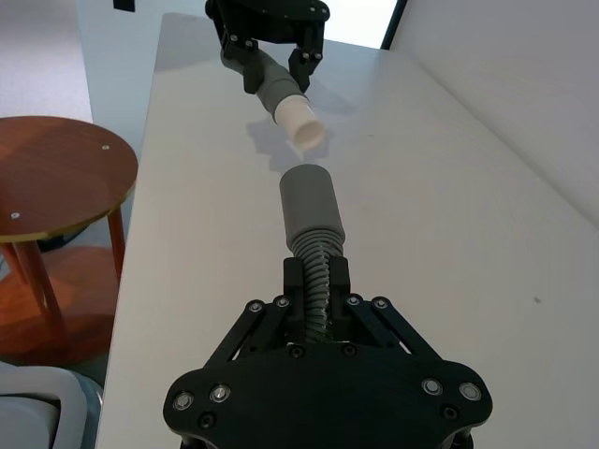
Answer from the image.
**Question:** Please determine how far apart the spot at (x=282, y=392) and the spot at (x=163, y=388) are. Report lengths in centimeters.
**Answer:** 11.8 cm.

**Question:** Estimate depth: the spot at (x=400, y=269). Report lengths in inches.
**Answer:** 12.5 in.

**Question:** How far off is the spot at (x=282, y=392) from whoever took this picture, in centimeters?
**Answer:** 10.4 cm.

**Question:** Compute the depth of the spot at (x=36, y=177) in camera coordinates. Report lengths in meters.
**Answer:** 0.787 m.

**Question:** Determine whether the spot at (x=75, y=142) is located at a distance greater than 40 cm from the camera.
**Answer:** Yes.

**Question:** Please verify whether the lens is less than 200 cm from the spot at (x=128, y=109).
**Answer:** Yes.

